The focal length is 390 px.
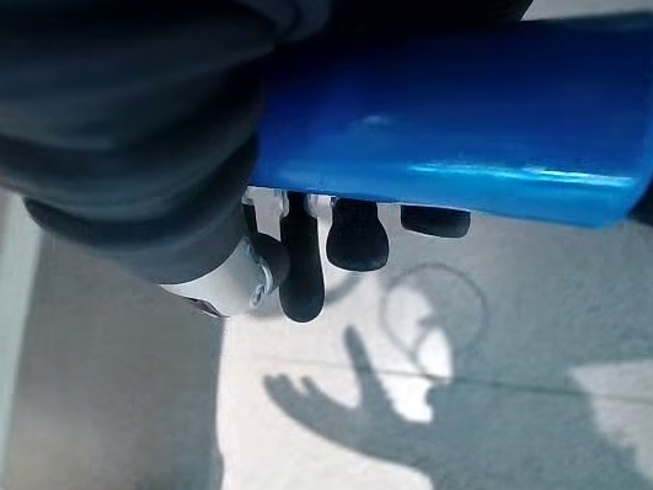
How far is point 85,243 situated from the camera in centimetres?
6.3

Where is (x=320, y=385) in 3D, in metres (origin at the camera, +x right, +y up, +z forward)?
(-0.007, -0.165, 0.443)

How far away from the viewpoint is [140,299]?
0.50 meters

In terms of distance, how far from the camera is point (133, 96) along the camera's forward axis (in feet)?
0.15

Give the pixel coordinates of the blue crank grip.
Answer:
(463, 115)

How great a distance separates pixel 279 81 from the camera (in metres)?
0.09

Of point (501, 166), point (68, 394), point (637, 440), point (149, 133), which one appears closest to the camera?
point (149, 133)

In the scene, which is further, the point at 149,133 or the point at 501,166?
the point at 501,166

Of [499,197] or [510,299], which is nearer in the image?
[499,197]

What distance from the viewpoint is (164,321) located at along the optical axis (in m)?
0.49

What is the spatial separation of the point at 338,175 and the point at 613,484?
487 millimetres

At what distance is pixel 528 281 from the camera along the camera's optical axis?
43.4 centimetres

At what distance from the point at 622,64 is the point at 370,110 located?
43mm

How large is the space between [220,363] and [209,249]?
1.396 ft

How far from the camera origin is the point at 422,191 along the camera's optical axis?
89 millimetres

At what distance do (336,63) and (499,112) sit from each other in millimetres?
35

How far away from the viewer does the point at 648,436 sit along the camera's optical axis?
394 mm

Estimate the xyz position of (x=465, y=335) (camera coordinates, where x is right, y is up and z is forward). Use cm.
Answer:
(15.4, -10.1, 43.3)
